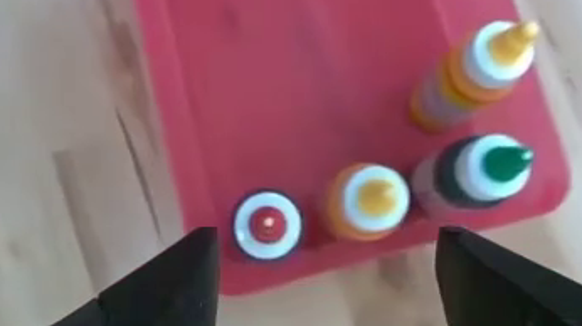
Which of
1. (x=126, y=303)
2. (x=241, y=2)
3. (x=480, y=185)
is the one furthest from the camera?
(x=241, y=2)

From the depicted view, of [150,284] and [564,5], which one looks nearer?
[150,284]

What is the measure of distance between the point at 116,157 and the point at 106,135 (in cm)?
1.5

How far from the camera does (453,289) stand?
10.8cm

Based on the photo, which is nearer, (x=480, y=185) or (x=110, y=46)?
(x=480, y=185)

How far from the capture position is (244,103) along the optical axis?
0.330 metres

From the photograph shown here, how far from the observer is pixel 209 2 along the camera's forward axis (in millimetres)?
339

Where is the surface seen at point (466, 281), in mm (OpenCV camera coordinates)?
(32, 22, 100)

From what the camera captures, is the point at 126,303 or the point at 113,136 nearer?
the point at 126,303

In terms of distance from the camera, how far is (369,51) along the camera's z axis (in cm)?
33.9

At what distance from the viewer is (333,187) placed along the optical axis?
0.249 meters

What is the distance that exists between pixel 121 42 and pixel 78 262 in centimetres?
13.3

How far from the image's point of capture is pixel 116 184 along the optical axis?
319mm

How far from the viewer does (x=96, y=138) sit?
1.058 ft

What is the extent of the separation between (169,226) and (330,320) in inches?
4.23

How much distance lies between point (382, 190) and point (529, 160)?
0.062 m

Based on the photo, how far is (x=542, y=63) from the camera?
34.4cm

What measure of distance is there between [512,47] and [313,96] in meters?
0.129

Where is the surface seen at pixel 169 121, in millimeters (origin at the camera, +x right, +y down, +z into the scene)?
(-72, -24, 326)

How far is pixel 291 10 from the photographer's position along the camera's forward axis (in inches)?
13.41

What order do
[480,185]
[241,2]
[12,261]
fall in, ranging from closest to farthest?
1. [480,185]
2. [12,261]
3. [241,2]

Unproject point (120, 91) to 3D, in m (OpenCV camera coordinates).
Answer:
(-0.102, -0.043, 0.328)

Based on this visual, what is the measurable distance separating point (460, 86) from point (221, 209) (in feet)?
0.487
